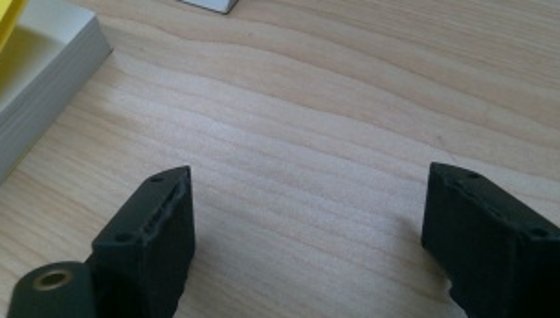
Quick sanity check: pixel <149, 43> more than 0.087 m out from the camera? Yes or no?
Yes.

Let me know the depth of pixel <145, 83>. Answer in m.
Seen from the camera, pixel <145, 83> lies at a depth of 0.134 m.

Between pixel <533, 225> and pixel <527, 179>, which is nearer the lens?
Of pixel <527, 179> and pixel <533, 225>, the one in front from the camera's view is pixel <533, 225>.

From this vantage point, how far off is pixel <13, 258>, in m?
Pixel <13, 258> sits 0.103 m from the camera.

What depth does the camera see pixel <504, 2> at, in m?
From the lens, pixel <504, 2> is about 0.155 m away.

